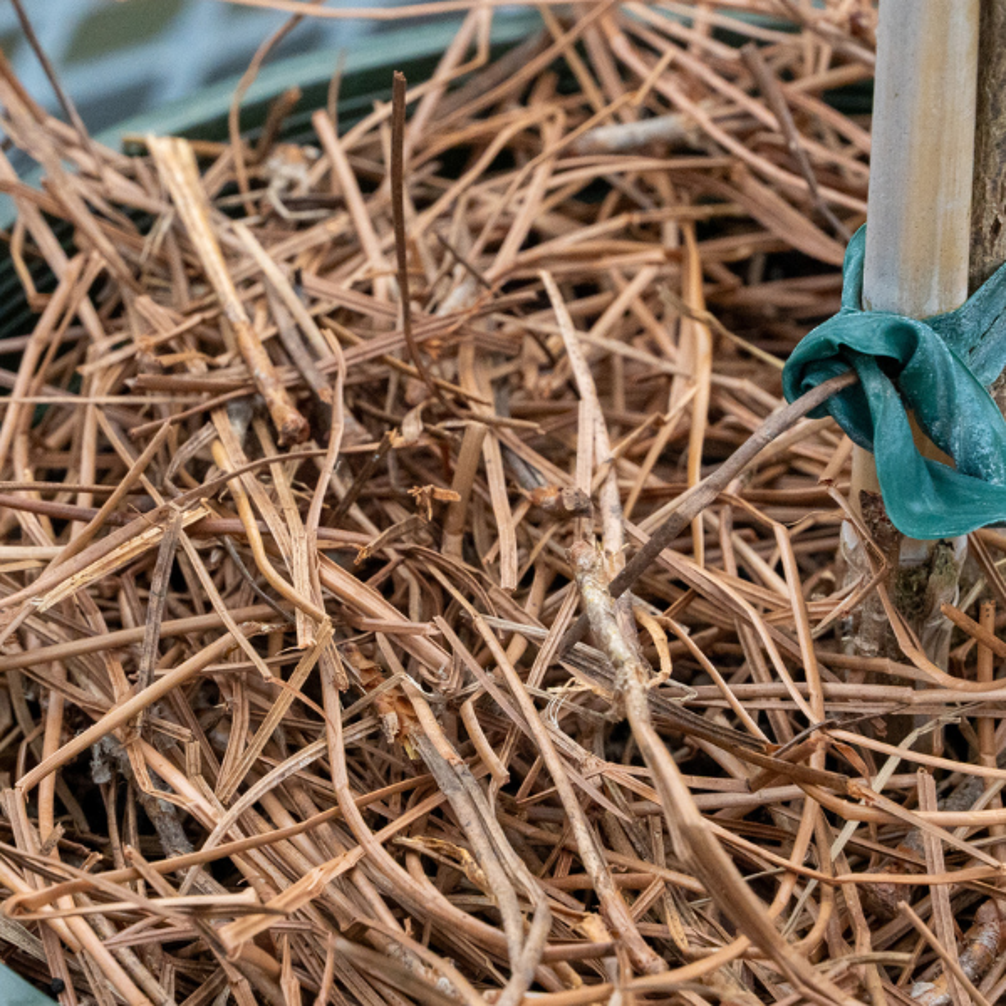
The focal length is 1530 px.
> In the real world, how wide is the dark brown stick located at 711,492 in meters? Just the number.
0.004
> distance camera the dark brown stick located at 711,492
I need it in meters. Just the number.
0.268
